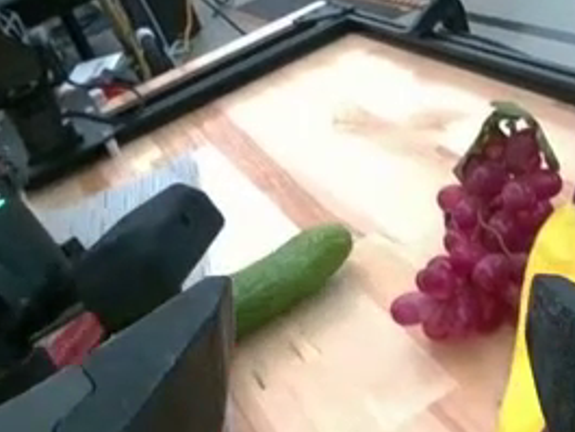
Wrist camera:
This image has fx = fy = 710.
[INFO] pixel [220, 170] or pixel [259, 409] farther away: pixel [220, 170]
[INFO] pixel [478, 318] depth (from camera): 35.8 cm
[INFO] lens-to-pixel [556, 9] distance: 282.0 cm
